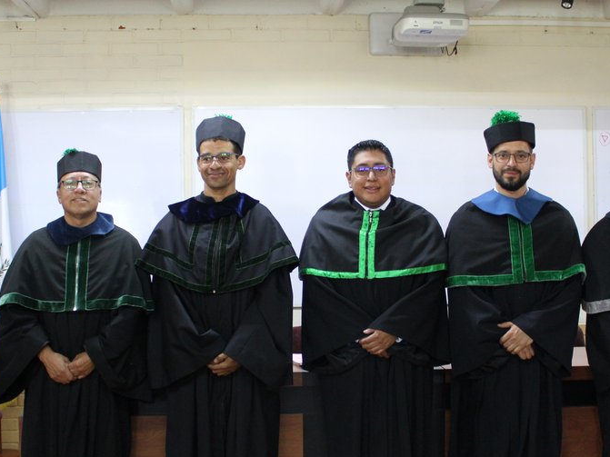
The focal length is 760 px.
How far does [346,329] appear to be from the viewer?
2.97 m

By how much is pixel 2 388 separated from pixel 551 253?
2.28 metres

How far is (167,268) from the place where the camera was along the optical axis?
3063 mm

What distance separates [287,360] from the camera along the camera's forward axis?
3013mm

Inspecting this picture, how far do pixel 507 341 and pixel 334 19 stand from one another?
2.82m

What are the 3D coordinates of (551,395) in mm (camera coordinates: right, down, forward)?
(979, 665, 2995)

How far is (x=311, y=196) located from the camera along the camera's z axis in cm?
493

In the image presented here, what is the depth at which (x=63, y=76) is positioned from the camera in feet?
16.1

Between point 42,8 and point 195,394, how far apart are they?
2986 mm

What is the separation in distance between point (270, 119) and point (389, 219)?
1.99 metres

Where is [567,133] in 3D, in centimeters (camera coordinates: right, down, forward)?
(175, -63, 510)

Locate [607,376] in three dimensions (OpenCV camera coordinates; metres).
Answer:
(1.20, 0.59, 3.00)

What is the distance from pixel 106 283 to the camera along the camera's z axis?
3.09m

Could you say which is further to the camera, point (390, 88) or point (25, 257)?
point (390, 88)

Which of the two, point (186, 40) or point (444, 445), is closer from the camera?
point (444, 445)

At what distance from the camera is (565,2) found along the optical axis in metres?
4.55

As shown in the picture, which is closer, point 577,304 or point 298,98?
point 577,304

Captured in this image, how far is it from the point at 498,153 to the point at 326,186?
1.90 m

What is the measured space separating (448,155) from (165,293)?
2563 mm

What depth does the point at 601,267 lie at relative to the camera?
10.1 feet

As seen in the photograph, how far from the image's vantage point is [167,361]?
302cm
